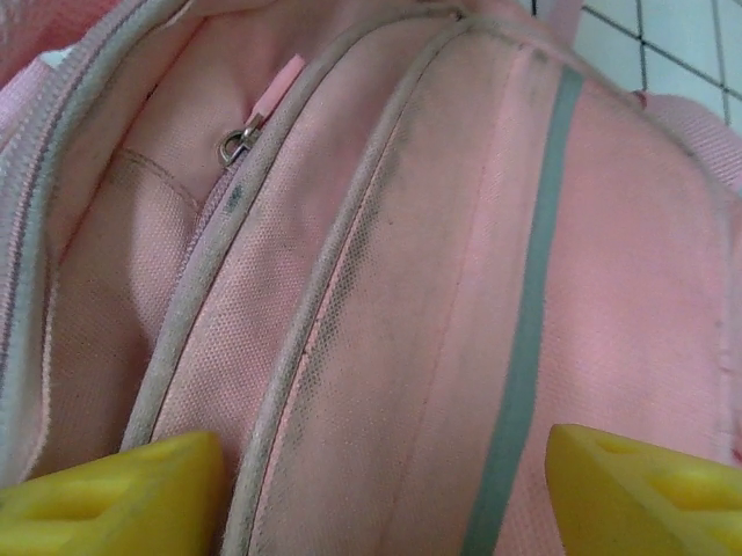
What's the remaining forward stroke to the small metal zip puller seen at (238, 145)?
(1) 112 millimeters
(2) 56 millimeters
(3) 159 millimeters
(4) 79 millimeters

(2)

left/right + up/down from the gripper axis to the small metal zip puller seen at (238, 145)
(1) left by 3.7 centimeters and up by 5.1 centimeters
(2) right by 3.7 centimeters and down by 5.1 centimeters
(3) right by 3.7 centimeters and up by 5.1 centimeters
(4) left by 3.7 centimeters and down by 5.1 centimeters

(1)

